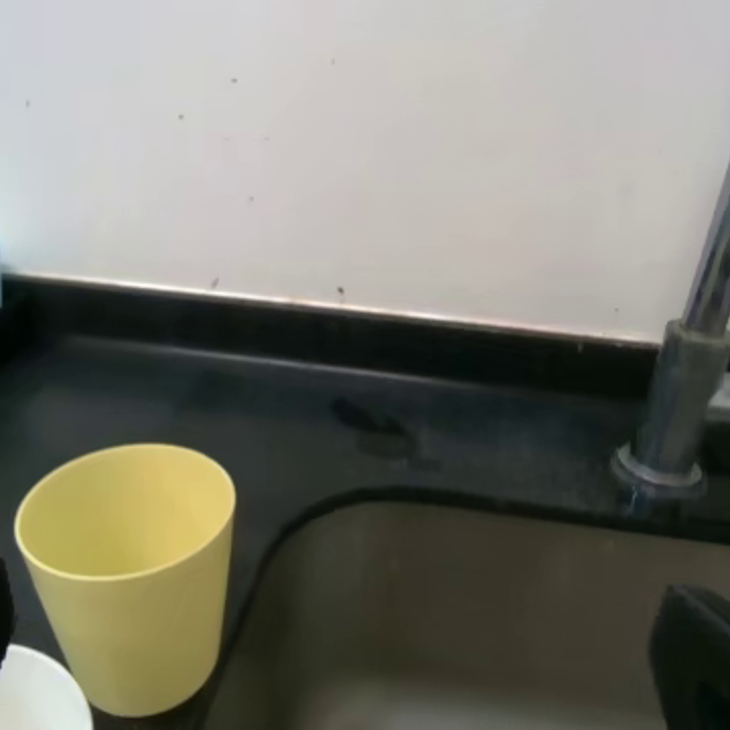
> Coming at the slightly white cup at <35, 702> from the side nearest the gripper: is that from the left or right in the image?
Right
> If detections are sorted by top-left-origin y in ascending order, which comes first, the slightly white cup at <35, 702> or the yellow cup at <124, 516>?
The yellow cup
